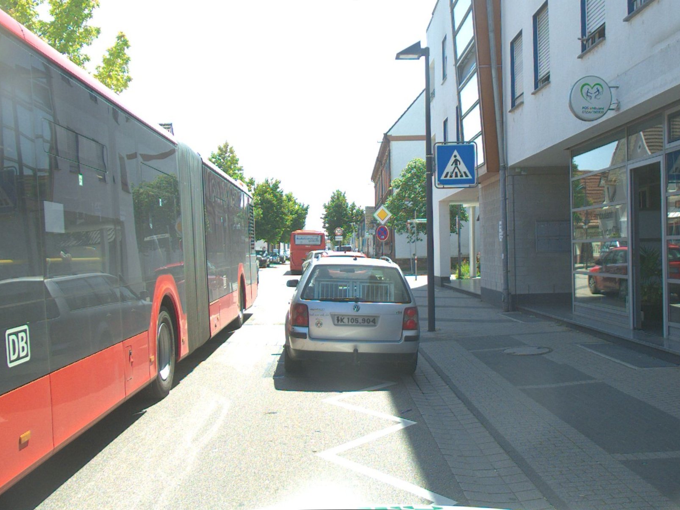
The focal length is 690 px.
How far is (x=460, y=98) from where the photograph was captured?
18.6 metres

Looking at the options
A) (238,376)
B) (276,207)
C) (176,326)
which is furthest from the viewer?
(276,207)

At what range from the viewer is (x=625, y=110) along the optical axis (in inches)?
372

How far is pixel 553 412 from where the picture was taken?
6.39 m

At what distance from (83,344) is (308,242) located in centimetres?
4344

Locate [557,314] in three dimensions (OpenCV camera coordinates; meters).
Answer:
(4.15, 1.07, 13.03)

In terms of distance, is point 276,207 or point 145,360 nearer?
point 145,360

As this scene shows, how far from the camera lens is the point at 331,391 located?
7796 mm

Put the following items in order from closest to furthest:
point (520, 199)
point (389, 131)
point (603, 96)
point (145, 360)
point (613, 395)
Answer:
point (145, 360) < point (613, 395) < point (603, 96) < point (520, 199) < point (389, 131)

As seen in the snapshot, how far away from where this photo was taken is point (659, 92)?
8.48 m

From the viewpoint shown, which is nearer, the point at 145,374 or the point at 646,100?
the point at 145,374

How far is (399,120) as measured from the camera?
50.1m

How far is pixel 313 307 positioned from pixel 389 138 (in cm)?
4309

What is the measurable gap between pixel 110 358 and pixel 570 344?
707 centimetres

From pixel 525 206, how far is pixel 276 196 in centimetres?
5928

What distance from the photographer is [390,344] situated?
7950mm

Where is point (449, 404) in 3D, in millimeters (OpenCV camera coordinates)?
(1131, 1477, 7110)

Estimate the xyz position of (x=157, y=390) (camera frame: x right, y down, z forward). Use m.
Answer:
(-2.00, 1.42, 7.56)

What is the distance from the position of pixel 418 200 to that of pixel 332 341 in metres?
34.0

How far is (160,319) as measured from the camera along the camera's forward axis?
704 centimetres

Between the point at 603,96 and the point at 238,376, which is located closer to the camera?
the point at 238,376

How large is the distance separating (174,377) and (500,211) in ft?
35.7

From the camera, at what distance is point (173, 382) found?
769cm
